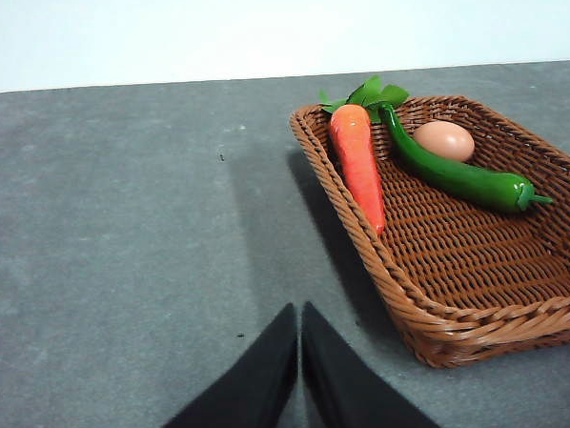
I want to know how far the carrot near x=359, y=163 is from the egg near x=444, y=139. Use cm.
Best guess: 10.2 centimeters.

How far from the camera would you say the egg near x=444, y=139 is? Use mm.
402 millimeters or so.

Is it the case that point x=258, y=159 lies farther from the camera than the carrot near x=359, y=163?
yes

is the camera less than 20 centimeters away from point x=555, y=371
no

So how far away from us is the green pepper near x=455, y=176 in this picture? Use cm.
Its depth is about 36.7 centimeters.

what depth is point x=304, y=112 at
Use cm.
Maybe 41.2 centimeters.

